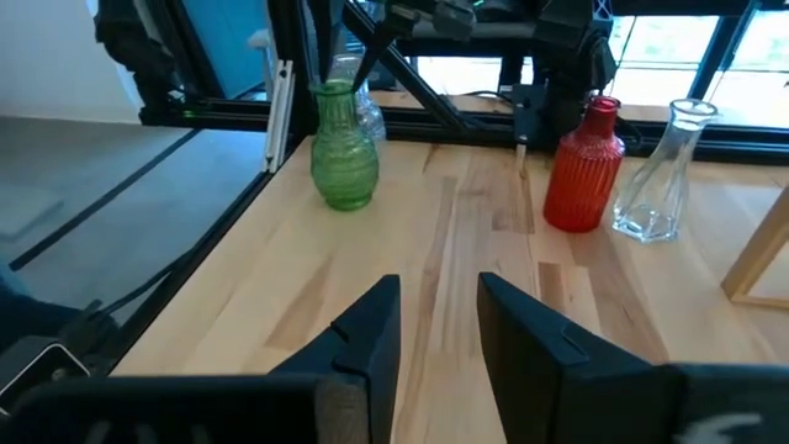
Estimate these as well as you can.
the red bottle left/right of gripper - Right
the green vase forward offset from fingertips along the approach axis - 307 millimetres
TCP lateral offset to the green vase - 71 millimetres left
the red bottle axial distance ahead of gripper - 268 millimetres
